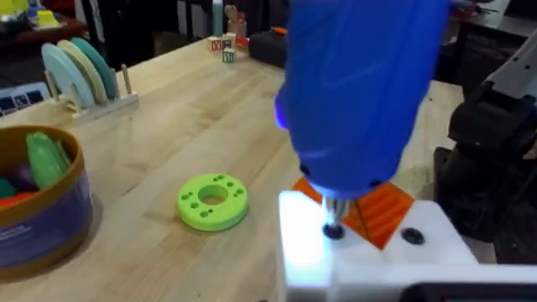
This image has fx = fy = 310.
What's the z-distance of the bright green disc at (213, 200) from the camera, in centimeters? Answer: 40.0cm
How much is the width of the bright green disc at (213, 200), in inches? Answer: 3.3in
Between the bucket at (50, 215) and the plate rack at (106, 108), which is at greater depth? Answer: The plate rack
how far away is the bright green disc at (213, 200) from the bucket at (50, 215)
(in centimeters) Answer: 17.7cm
